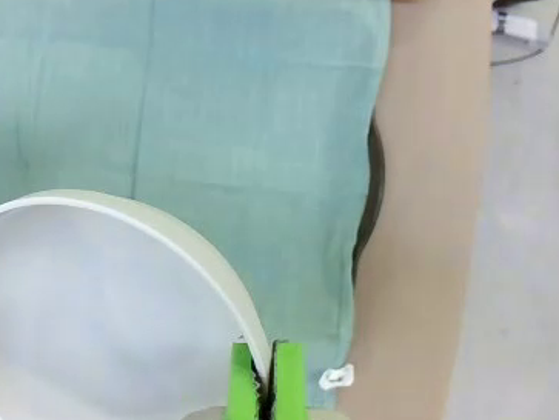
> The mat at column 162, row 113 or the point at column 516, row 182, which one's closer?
Looks like the mat at column 162, row 113.
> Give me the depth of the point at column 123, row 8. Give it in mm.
Roughly 435 mm from the viewpoint.
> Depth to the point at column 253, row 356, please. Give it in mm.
I'd estimate 133 mm.
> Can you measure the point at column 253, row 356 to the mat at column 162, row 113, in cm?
Around 35.3 cm, point to point.
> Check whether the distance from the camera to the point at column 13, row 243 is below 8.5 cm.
No.
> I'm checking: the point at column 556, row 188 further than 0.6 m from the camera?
Yes.
